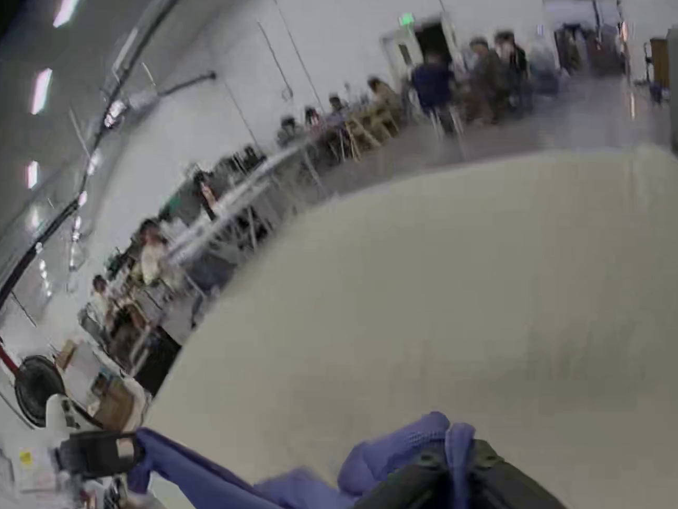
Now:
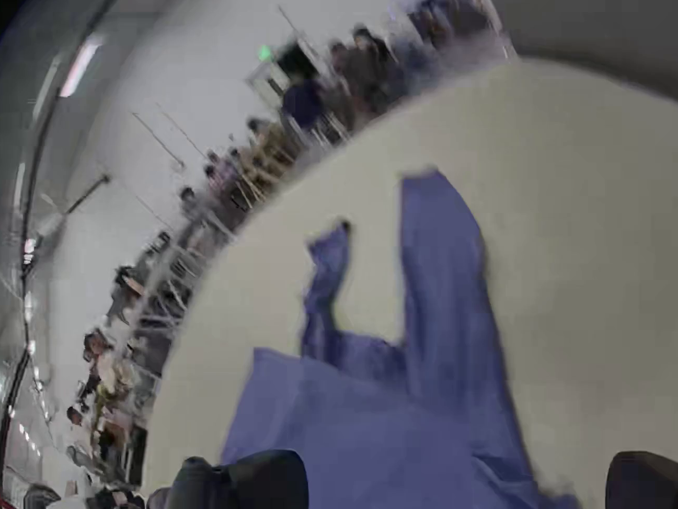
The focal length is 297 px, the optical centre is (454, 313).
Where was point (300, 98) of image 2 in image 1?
[429, 79]
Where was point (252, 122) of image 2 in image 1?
[373, 81]
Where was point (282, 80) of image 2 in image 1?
[414, 51]
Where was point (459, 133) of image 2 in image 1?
[611, 228]
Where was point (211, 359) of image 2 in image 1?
[279, 334]
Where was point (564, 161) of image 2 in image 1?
out of view
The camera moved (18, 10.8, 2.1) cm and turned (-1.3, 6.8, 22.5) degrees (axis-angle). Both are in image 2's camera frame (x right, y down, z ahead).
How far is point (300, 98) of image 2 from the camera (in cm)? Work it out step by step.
In image 1: (429, 79)
Lens distortion: too large to triangulate
Depth ≈ 255.1 cm
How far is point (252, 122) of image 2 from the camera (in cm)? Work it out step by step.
In image 1: (373, 81)
Lens distortion: too large to triangulate
Depth ≈ 384.0 cm
